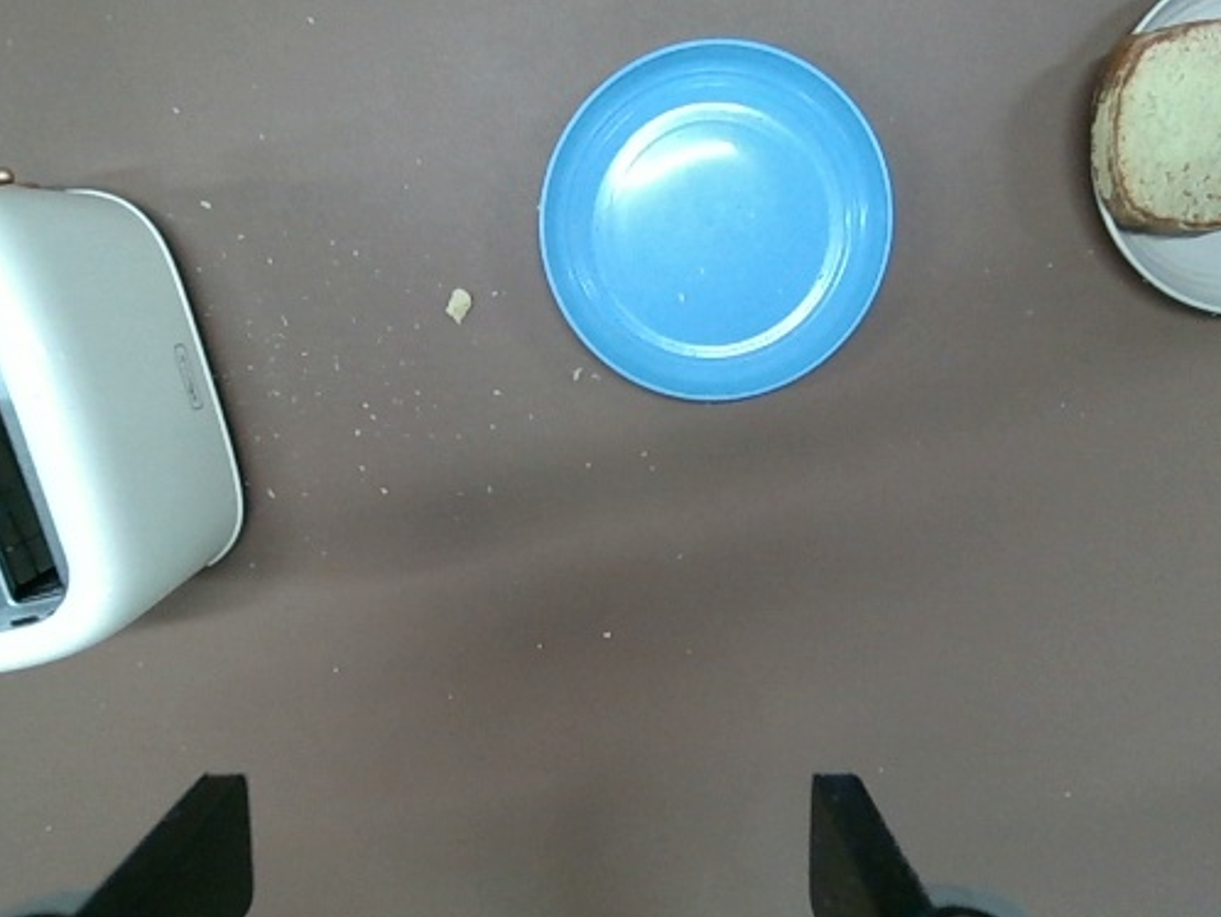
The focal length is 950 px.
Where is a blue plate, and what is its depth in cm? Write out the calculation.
Location: (719, 185)
Edges: (715, 40), (715, 398)
Size in the image = 398 - 40 = 358 px
Real size ≈ 19.9 cm
Distance from the camera = focal length × real size / size in the image = 950 × 19.9 / 358 = 52.8 cm
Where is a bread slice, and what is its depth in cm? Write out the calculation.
Location: (1209, 106)
Edges: (1217, 20), (1217, 226)
Size in the image = 226 - 20 = 206 px
Real size ≈ 10.9 cm
Distance from the camera = focal length × real size / size in the image = 950 × 10.9 / 206 = 50.3 cm
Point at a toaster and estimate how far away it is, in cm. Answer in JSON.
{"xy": [28, 319], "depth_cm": 41.0}
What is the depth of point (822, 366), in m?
0.574
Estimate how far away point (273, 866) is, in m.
0.640
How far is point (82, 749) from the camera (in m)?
0.623
